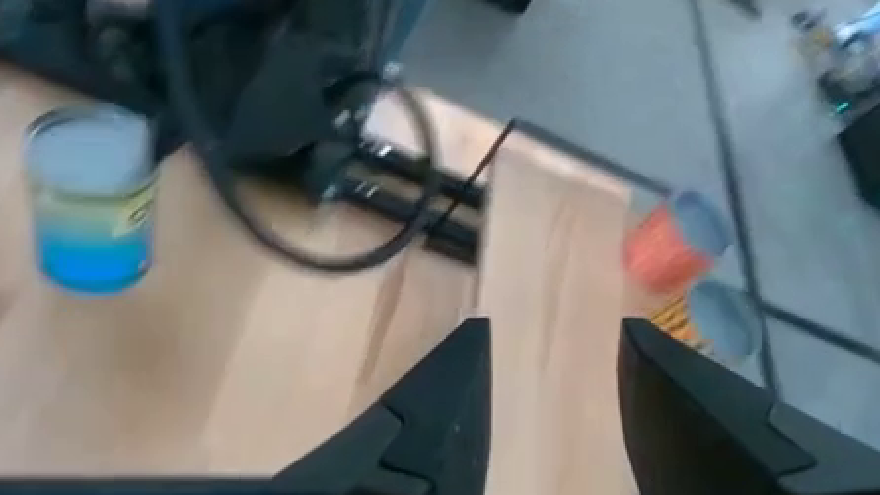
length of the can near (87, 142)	11.5 cm.
